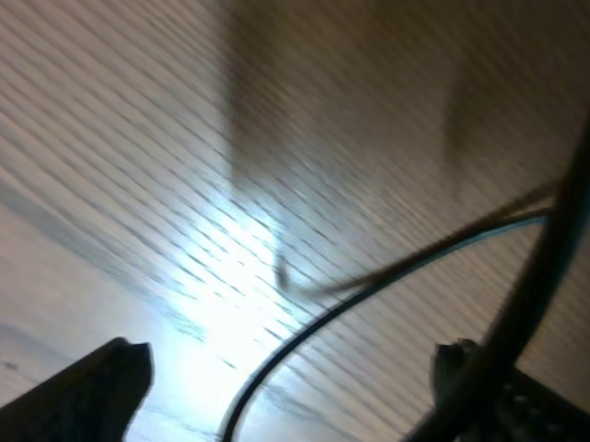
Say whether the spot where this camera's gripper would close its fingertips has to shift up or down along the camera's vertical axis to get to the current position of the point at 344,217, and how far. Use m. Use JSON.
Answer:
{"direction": "up", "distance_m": 0.035}

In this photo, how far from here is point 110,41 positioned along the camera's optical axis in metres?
0.13

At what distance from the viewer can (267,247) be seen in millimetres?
156

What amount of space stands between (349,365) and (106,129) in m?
0.14

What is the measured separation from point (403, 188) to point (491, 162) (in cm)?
3.1

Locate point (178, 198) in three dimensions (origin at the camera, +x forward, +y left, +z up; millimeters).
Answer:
(151, 44, 9)

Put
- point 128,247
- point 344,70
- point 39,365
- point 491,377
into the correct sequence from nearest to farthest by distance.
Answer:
point 491,377 → point 344,70 → point 128,247 → point 39,365

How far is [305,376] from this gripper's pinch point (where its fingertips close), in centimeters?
8.9

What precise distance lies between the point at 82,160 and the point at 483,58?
14.5 centimetres

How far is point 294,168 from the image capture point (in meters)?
0.14

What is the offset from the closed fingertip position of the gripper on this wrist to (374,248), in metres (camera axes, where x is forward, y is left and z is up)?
(0.059, -0.032, 0.023)

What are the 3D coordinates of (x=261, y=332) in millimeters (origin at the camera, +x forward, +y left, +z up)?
(170, 14, -47)

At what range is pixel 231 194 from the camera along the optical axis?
0.15 meters

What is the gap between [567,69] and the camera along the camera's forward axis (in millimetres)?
129

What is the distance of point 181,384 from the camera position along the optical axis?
18.2 centimetres

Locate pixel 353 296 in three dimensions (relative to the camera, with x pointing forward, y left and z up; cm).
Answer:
(16.2, -2.4, -3.1)

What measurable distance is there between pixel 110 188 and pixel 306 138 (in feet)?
0.25

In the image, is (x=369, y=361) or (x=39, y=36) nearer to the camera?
(x=39, y=36)

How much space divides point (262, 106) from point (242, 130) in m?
0.01

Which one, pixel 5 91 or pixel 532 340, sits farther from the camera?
pixel 532 340

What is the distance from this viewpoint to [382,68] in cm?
13.2

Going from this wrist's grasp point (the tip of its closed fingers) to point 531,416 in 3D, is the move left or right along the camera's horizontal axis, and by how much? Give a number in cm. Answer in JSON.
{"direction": "right", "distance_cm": 4.0}

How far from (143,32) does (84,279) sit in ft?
0.33

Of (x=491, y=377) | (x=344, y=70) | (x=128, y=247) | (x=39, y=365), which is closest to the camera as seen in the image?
(x=491, y=377)

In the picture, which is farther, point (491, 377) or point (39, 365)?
point (39, 365)

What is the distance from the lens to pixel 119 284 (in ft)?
0.54

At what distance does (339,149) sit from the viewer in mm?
142
